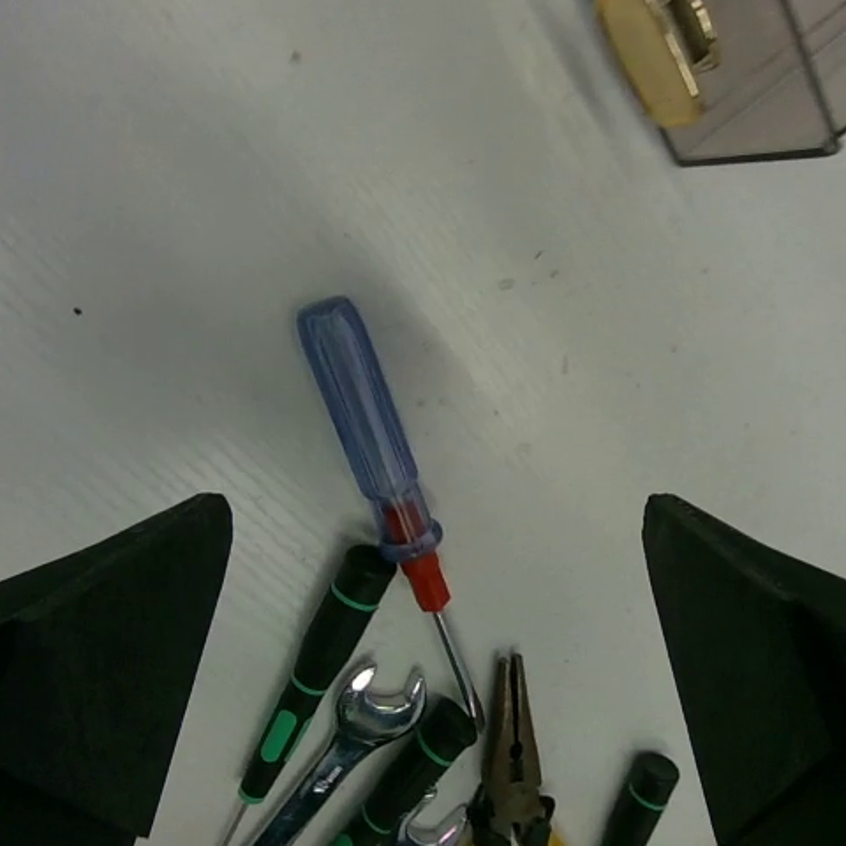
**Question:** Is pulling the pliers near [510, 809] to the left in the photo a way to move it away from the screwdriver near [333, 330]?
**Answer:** No.

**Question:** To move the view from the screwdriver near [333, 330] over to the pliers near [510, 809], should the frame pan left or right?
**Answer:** Right.

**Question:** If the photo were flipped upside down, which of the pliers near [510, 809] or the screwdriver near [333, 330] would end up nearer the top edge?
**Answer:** The pliers.

